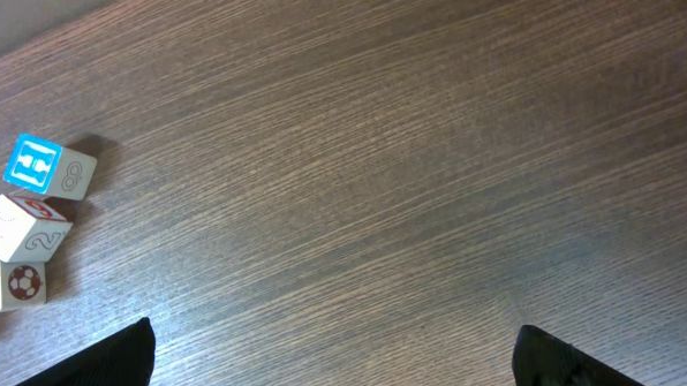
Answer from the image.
gripper close to the red drawing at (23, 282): should it move right or left to back off? -> right
Hey, in this wrist-cam shot, is the cube at (50, 168) down or up from the red drawing? -> up
Quick check: does the cube at (50, 168) need to move right to match the stationary gripper's horizontal position? -> yes
